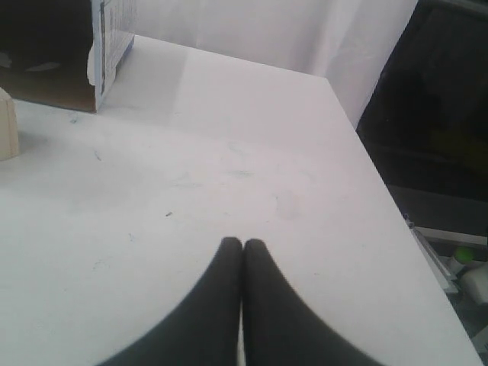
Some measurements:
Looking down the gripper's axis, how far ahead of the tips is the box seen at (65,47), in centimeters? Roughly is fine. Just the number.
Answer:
32
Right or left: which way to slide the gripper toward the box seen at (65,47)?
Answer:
left
